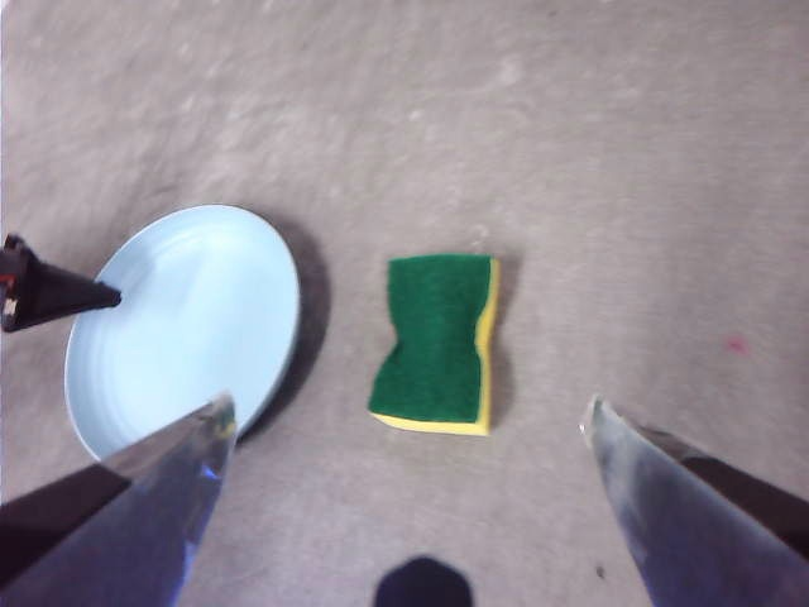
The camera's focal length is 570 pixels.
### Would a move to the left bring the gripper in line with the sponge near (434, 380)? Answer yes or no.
No.

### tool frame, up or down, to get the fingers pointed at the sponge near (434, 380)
Go down.

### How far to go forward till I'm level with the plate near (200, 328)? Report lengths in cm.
That'd be 27.4 cm.

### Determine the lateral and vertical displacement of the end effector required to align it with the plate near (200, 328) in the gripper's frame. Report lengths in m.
You'd move 0.159 m left and 0.100 m down.

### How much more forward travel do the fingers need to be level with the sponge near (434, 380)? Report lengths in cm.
I'd say 16.0 cm.

